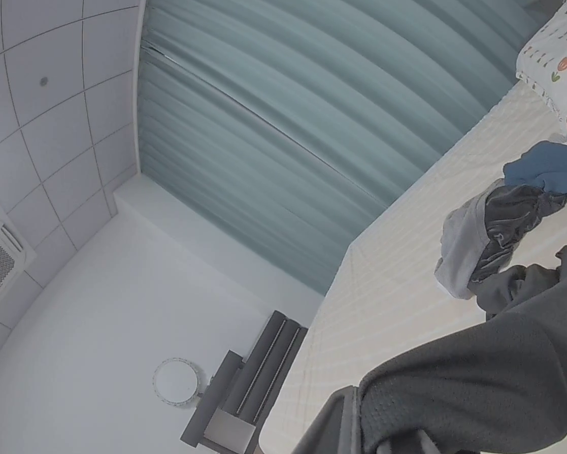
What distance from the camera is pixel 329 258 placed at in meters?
2.640

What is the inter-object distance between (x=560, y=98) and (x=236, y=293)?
319.9 centimetres

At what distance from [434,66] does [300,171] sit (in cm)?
122.9

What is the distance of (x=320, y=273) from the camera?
2.892 m

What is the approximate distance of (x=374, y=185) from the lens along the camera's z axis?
183.1 centimetres

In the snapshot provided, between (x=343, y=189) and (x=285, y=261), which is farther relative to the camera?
(x=285, y=261)

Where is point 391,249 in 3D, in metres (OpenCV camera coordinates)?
(0.459, 0.092, 1.057)

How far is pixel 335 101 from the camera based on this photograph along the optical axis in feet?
5.253

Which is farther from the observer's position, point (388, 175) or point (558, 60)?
point (388, 175)

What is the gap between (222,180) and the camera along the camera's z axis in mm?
2668

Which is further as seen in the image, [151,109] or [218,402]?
[151,109]

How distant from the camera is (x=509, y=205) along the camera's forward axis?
379 millimetres

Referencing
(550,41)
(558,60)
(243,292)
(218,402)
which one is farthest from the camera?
(243,292)

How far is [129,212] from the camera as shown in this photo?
10.540 ft

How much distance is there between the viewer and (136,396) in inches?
92.51

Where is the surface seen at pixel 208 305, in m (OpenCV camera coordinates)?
(-0.906, 0.904, 3.072)

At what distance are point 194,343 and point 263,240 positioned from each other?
1.388 meters

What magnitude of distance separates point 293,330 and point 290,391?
5.825ft

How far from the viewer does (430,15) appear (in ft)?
3.333

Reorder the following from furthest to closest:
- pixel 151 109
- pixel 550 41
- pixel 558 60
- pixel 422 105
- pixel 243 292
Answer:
1. pixel 243 292
2. pixel 151 109
3. pixel 422 105
4. pixel 550 41
5. pixel 558 60

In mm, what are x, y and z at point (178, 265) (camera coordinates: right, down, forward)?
(-1302, 445, 3231)

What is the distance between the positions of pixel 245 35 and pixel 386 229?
156.5 centimetres

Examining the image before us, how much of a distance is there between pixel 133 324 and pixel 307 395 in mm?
2594
